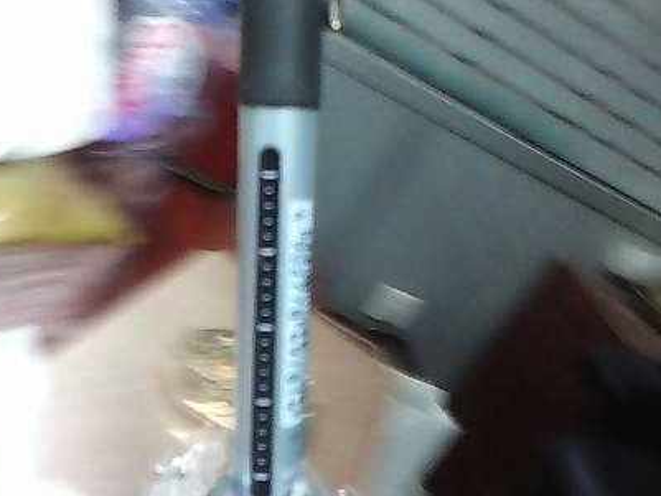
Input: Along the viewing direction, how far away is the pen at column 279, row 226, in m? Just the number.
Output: 0.096
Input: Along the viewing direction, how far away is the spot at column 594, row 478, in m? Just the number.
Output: 1.039
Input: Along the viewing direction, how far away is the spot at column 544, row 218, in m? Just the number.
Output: 1.555
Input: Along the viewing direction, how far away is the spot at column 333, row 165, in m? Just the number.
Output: 1.436
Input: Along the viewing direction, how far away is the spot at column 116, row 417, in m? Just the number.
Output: 0.188
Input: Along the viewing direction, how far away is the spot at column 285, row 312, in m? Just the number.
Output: 0.098
